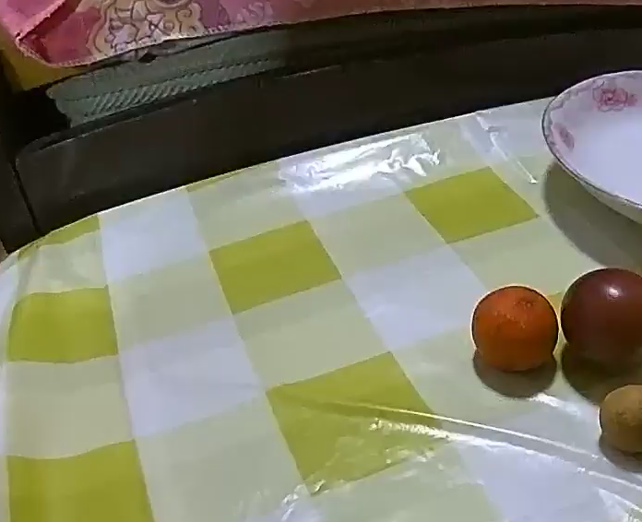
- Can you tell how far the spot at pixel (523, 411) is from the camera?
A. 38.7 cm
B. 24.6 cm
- B
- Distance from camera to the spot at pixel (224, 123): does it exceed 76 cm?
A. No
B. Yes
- A
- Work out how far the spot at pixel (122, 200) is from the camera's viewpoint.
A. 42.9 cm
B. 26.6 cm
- A
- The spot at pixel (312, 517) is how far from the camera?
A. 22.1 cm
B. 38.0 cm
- A
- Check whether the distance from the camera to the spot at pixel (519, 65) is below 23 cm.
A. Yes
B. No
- B
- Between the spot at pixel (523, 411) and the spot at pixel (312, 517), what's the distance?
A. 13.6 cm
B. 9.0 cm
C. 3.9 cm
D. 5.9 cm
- B
